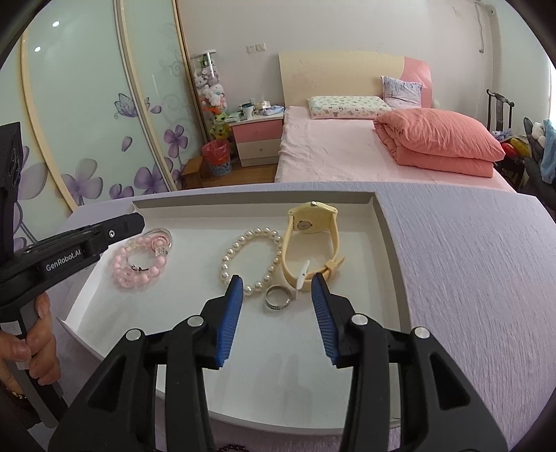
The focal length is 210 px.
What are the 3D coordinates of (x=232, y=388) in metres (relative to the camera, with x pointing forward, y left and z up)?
(0.118, 0.032, -0.115)

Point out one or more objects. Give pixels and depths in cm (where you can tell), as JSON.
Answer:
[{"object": "pink bead bracelet", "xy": [139, 260]}, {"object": "yellow watch", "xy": [313, 240], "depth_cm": 21.0}, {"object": "lilac table", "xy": [469, 278]}, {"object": "white tray", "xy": [386, 229], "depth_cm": 17.2}, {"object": "white pearl bracelet", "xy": [250, 258]}, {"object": "silver ring", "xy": [278, 297]}]

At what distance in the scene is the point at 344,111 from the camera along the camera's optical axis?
4.494 ft

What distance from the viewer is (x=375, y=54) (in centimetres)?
131.6

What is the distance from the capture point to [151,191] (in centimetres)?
133.1

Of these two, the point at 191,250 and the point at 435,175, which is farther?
the point at 435,175

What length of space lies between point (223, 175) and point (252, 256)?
1798 millimetres

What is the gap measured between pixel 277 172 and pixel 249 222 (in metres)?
0.782

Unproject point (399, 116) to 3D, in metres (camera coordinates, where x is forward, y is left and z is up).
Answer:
(0.840, -0.607, 0.544)

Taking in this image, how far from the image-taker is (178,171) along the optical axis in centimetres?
162.9

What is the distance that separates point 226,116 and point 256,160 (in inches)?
20.70

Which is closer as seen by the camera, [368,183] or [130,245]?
[130,245]

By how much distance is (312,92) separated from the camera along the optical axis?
1650 mm

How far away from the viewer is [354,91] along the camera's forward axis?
158.1 cm

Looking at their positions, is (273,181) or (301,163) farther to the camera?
(273,181)

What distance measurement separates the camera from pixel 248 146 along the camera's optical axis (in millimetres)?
1806

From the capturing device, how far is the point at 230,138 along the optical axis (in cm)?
188.9

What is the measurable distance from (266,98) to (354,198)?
6.500 feet
